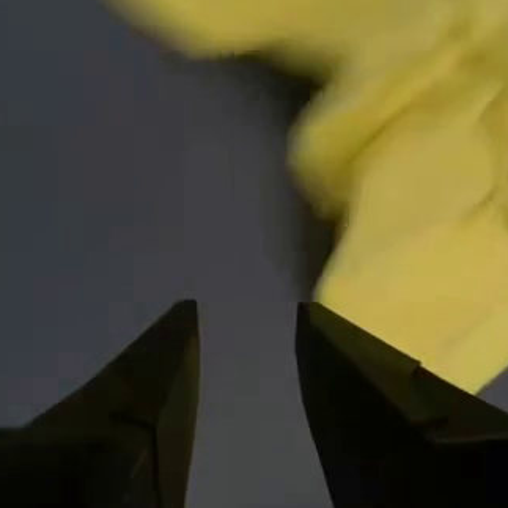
how far left-right is the garment at 472,49 relative to the hand

8.7 centimetres right

From the hand camera, give the garment at 472,49's vertical offset from the gripper centerline.

5.7 centimetres up

how far in front of the tool tip is the garment at 472,49, along the approach

10.7 centimetres

